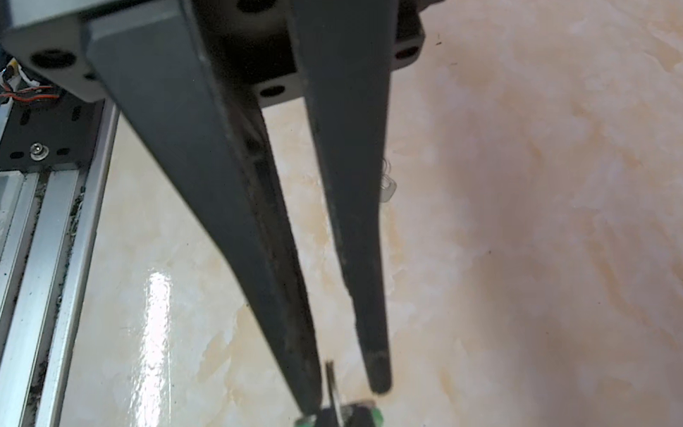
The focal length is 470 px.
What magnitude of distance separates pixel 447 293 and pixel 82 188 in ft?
0.92

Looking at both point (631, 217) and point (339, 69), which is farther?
point (631, 217)

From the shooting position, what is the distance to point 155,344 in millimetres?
312

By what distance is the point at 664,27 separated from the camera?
0.43 m

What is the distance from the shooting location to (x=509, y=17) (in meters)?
0.44

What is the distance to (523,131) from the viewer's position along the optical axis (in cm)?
38.0

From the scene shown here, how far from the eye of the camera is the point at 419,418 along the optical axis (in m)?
0.29

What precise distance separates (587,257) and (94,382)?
13.06 inches

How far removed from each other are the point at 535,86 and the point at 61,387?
40.7cm

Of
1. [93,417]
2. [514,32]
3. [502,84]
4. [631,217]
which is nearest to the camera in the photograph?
[93,417]

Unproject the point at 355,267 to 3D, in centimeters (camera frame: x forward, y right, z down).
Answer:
(9.2, 0.3, 0.9)

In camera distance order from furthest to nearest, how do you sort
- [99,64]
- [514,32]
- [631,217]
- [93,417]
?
1. [514,32]
2. [631,217]
3. [93,417]
4. [99,64]

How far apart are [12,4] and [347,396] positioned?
26.4 centimetres

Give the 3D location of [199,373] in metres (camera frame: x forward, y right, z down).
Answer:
(0.304, -0.088, 0.091)

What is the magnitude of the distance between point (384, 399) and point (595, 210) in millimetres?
199

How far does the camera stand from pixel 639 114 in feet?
1.27

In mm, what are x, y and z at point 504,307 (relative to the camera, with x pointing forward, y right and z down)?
(319, 107, 56)

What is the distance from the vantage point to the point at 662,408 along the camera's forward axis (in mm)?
293

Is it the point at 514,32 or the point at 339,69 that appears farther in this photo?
the point at 514,32

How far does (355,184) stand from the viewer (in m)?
0.09

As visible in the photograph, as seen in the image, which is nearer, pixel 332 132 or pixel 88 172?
pixel 332 132

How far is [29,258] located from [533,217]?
0.36m

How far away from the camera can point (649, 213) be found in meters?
0.35
